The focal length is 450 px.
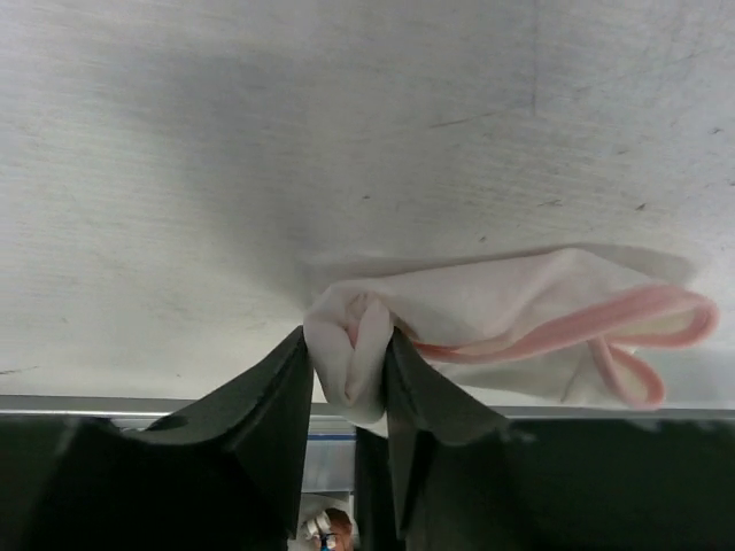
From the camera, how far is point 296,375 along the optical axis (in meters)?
0.108

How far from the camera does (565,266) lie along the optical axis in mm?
133

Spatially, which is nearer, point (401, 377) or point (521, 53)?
point (521, 53)

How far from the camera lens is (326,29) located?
7.0 centimetres

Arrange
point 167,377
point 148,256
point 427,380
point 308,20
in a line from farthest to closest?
1. point 167,377
2. point 148,256
3. point 427,380
4. point 308,20

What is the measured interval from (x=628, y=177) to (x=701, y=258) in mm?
58

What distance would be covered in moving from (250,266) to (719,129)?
0.116 meters

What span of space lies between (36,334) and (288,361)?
0.383 feet

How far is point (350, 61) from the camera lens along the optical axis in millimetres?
75

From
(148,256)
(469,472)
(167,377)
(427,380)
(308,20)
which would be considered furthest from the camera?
(167,377)

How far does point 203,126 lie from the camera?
8.5cm

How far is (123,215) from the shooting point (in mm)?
107

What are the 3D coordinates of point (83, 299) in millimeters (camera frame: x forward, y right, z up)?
(142, -89, -6)

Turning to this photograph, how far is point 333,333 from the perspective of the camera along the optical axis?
131 millimetres

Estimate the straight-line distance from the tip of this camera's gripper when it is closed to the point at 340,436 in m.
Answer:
0.237

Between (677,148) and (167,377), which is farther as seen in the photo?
(167,377)

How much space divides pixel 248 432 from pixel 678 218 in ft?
0.395

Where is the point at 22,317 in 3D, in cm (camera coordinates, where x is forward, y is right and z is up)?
(15.1, -11.6, -1.2)

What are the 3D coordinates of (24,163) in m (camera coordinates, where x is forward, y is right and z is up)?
(0.091, -0.069, 0.024)

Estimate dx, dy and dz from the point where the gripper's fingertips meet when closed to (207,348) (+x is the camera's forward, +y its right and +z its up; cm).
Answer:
(3.4, -5.9, -1.0)

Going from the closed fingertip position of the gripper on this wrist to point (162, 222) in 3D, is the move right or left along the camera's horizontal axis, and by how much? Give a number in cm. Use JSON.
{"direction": "left", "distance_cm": 4.5}

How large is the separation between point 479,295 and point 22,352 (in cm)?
17.8

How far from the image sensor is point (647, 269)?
0.471 feet

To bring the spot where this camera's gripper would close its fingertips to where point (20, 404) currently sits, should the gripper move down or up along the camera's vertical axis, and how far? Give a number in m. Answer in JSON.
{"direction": "down", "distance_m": 0.048}

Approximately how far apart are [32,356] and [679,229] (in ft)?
0.772

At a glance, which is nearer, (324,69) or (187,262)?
(324,69)

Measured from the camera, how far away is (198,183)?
0.099 m
